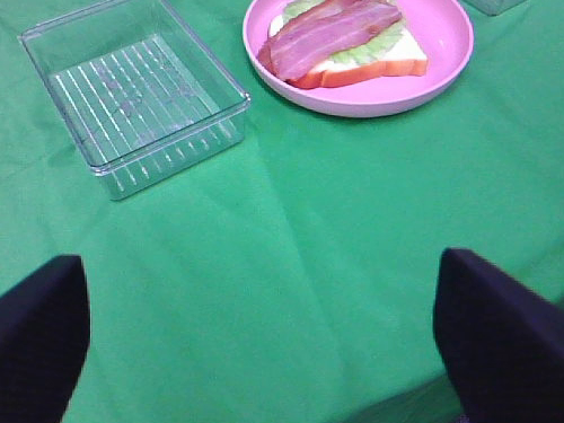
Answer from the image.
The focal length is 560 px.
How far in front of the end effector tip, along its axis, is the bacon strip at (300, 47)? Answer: 40.0 centimetres
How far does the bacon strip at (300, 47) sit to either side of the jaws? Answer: 4.3 centimetres to the right
